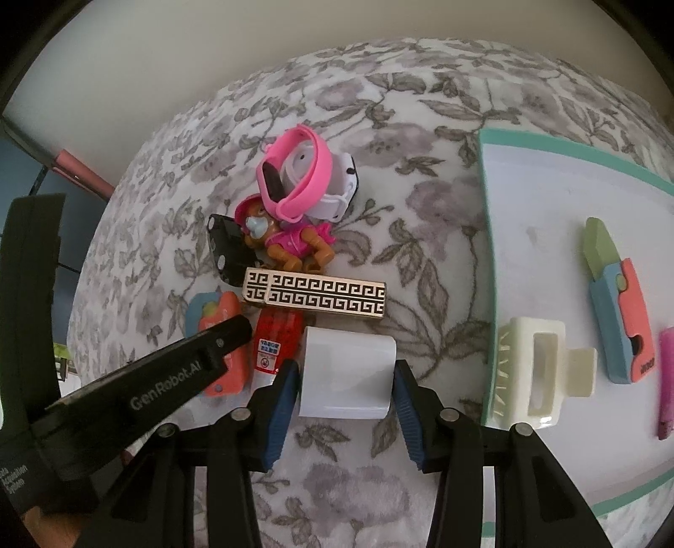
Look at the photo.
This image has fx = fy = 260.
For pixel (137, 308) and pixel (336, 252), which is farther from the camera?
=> Pixel (137, 308).
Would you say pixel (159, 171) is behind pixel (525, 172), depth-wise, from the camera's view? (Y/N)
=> Y.
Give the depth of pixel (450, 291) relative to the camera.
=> Around 14.0 cm.
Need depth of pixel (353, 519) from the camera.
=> Around 11.8 cm.
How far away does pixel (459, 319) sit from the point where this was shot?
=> Around 13.4 cm.
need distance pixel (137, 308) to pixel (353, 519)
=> Around 31.6 cm.
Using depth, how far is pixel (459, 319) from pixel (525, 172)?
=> Around 12.0 cm.
